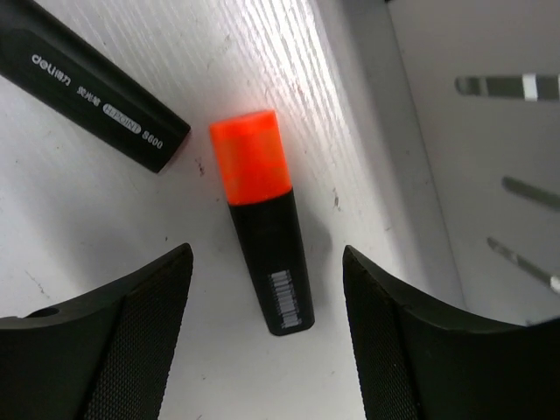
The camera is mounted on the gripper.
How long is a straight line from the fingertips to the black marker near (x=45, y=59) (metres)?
Approximately 0.105 meters
